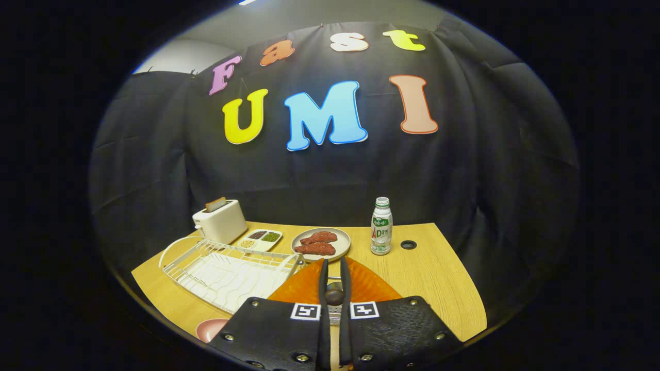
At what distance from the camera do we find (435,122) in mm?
510

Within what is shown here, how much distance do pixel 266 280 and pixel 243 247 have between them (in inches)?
9.23

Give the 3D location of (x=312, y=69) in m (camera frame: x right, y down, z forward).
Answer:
(-0.102, -0.620, 0.548)

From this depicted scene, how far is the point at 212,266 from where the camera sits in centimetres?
40.0

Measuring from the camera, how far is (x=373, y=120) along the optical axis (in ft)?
1.823

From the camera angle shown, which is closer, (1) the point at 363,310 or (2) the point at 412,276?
(1) the point at 363,310

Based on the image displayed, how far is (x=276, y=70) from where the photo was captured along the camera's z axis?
0.579 metres

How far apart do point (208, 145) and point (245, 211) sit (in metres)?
0.515

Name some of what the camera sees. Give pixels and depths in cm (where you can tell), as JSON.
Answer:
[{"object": "spoon", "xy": [334, 296]}, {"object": "white toaster", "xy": [220, 220], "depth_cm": 55.1}, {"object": "pink dish", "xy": [211, 329]}, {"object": "orange plate", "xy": [371, 283], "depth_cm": 9.4}, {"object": "small drink bottle", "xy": [381, 226], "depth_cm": 43.2}, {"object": "divided condiment tray", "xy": [260, 239], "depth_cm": 59.8}]

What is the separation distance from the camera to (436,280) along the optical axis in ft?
1.012

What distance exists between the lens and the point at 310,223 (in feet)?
2.508

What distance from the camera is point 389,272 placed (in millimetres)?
388

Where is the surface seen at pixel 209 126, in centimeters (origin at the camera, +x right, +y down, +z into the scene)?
(-75.5, -45.3, 72.4)

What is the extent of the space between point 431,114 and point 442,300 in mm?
681

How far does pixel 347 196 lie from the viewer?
0.679 meters

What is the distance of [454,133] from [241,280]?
93.3cm

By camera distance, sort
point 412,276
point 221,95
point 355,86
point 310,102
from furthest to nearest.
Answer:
point 221,95, point 310,102, point 355,86, point 412,276

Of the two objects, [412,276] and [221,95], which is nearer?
[412,276]
